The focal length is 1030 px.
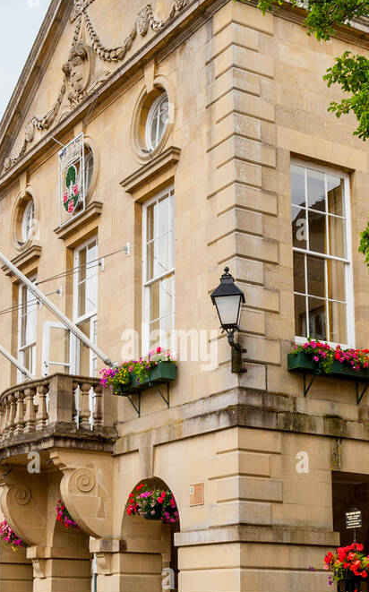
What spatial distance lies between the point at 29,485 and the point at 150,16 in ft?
28.6

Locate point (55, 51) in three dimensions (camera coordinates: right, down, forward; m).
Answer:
(-2.74, -5.13, 22.20)

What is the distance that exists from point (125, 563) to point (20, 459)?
2825 millimetres

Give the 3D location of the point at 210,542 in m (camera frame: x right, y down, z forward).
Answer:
(0.37, 3.47, 14.28)

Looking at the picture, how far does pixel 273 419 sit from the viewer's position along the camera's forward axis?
14.5m

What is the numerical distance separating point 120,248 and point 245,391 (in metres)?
4.86

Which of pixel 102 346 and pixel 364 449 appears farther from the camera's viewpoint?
pixel 102 346

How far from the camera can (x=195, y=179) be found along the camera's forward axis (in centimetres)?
1631

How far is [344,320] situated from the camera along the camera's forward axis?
16462 millimetres

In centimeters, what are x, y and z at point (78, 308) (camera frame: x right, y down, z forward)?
(-206, 25, 1994)

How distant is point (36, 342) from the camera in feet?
71.5

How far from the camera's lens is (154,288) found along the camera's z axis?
17.6 m

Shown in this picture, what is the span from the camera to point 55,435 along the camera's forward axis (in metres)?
16.6

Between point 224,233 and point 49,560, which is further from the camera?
point 49,560

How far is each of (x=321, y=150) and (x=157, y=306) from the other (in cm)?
370

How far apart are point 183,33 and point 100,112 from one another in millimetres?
3164

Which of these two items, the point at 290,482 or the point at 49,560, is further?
the point at 49,560

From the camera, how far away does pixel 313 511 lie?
1471 centimetres

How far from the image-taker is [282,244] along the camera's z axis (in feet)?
51.2

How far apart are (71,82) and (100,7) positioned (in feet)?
5.28

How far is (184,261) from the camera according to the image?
1629cm
